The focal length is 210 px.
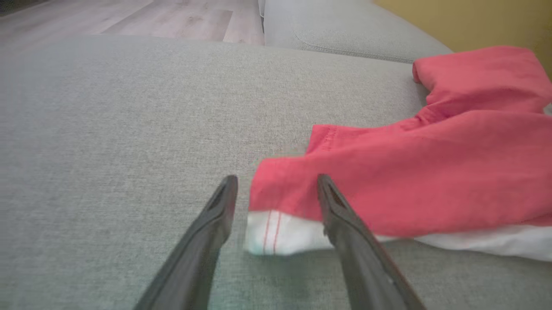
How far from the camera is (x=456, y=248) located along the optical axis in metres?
0.127

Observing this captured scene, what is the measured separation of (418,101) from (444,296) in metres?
0.209

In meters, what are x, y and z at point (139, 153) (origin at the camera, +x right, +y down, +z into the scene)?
(-0.096, -0.007, 0.146)

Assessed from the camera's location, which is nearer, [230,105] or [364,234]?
[364,234]

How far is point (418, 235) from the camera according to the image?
12.6 centimetres

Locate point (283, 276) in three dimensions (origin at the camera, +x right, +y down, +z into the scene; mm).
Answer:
(4, 60, 111)

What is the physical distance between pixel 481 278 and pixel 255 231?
0.143 meters

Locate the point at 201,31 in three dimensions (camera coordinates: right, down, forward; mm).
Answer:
(-517, -921, 1430)

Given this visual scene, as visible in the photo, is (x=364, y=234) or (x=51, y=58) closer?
(x=364, y=234)

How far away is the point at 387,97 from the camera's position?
240 mm

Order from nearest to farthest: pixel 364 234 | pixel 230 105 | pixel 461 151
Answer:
pixel 364 234
pixel 461 151
pixel 230 105

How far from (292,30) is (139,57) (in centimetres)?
45.6

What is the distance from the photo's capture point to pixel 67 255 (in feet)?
0.335

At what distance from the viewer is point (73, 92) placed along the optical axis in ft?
0.611

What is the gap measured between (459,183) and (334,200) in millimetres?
104

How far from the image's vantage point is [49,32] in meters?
1.159

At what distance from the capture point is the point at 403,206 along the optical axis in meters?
0.126

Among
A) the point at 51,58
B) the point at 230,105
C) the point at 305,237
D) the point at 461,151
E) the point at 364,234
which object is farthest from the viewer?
the point at 51,58

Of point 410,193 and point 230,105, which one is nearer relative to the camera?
point 410,193

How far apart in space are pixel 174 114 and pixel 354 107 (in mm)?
171

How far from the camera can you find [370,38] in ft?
1.781

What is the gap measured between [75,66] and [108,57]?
0.120 ft

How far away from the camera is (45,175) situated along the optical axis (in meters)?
0.127
